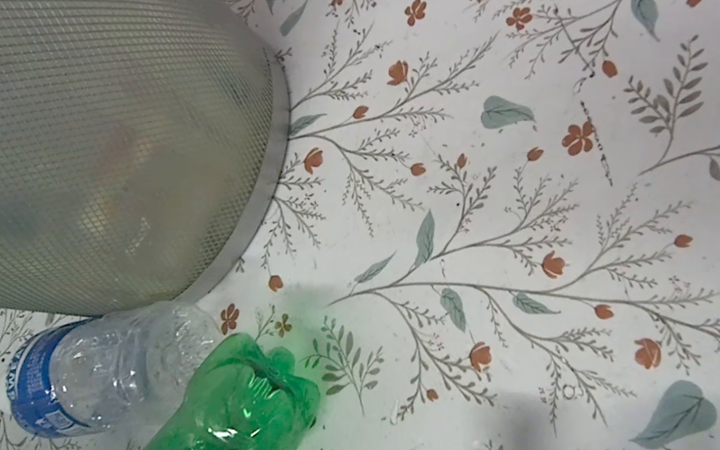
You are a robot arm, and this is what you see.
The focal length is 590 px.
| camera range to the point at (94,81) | 30.7 cm. |
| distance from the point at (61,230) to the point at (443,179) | 19.6 cm. |
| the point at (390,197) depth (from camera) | 34.2 cm. |
